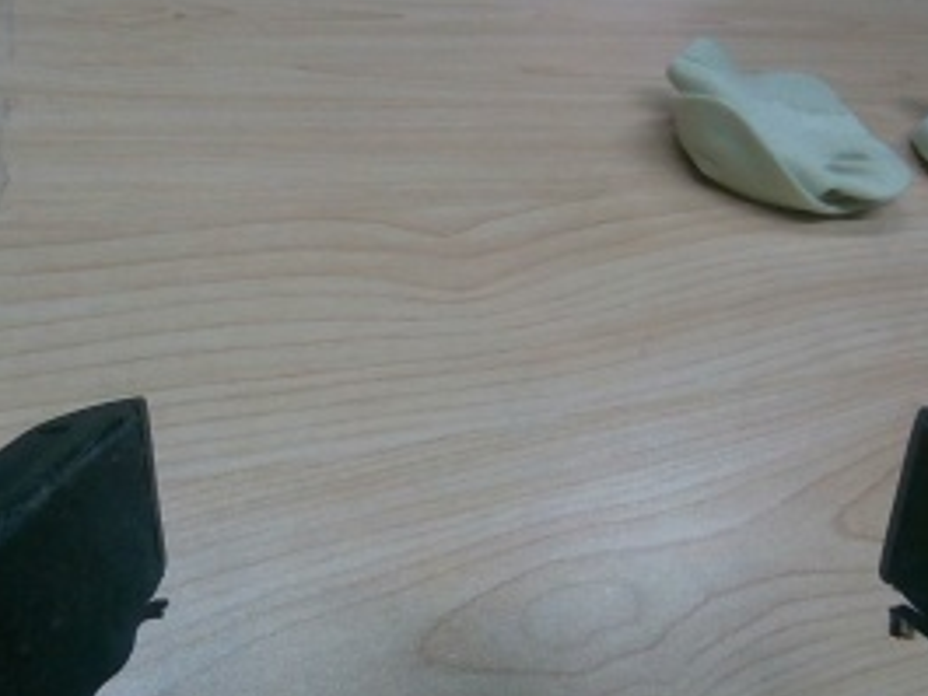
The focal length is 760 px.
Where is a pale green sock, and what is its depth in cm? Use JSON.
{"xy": [775, 134], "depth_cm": 26.3}
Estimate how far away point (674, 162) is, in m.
0.275
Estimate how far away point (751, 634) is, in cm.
14.5
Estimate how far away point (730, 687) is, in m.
0.137
